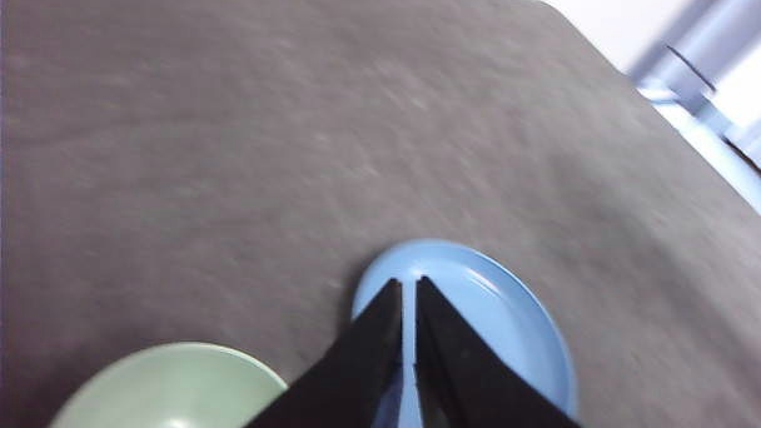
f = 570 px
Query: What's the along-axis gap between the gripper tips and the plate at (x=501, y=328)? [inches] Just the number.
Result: 12.9
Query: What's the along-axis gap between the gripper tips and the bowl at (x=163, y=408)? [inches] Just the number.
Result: 6.6
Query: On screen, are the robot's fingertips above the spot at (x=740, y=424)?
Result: yes
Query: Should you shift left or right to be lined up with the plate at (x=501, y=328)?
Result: right
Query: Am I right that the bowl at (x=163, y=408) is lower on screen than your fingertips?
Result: yes
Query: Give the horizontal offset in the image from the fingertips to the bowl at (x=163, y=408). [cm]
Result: left by 15.1
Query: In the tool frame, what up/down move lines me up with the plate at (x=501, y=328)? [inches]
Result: down by 10.1
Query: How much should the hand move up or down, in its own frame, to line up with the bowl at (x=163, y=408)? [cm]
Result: down by 19.3
